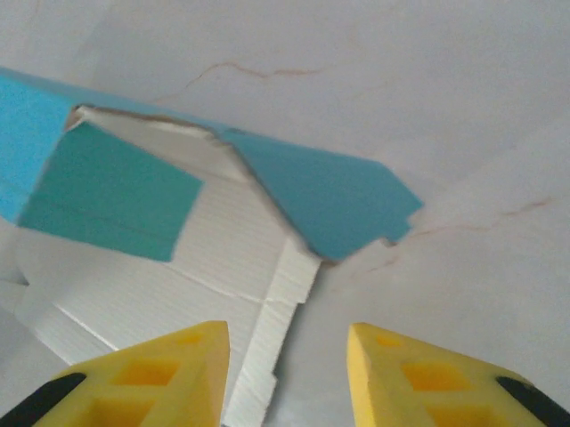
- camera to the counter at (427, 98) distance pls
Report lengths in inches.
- approximately 6.4 in
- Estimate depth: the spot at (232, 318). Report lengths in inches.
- approximately 7.6 in
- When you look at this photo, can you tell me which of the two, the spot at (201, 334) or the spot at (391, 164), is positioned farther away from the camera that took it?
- the spot at (391, 164)
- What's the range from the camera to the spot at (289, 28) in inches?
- approximately 7.8 in
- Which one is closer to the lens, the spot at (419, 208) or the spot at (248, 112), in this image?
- the spot at (419, 208)
